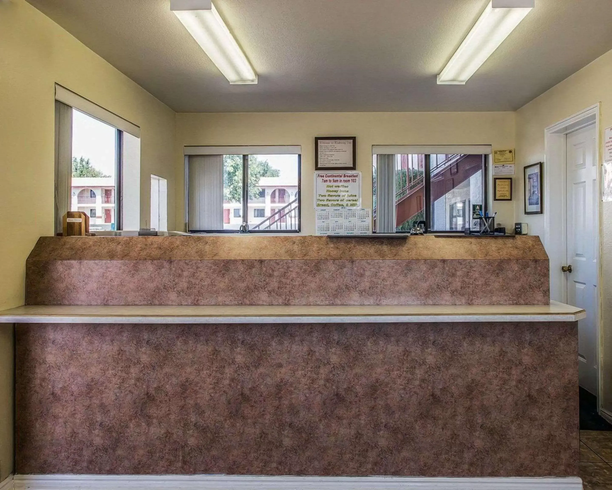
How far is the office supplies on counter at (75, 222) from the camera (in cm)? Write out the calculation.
Endpoints: (57, 234), (90, 234)
Real size ≈ 19.7 cm
Apparent size = 90 - 57 = 33 px
Focal length ≈ 420 px
Depth = focal length × real size / apparent size = 420 × 19.7 / 33 = 250.7 cm
